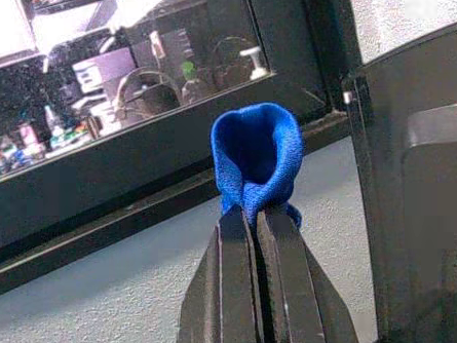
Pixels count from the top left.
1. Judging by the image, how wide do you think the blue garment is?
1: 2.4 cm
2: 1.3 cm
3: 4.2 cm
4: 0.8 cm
1
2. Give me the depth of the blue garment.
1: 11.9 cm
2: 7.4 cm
1
